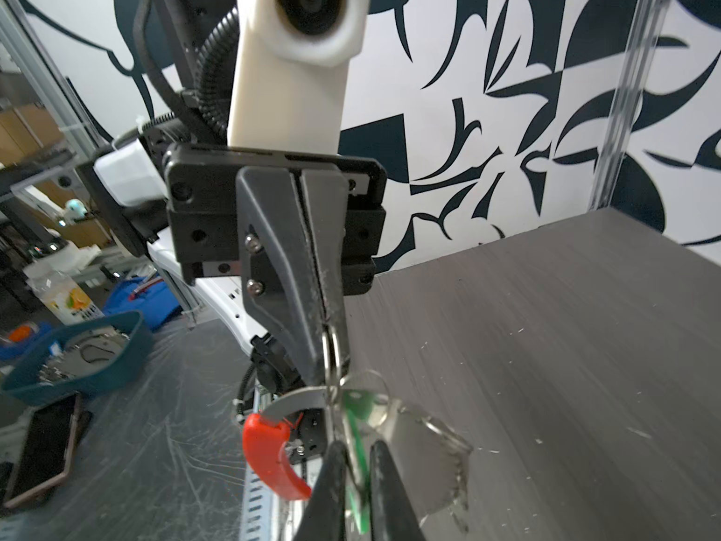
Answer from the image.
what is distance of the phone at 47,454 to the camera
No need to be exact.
19 in

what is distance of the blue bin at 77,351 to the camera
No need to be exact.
26 in

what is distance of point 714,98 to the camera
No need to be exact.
21 in

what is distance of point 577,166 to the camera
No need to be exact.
29 in

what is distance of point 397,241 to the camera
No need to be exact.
30 in

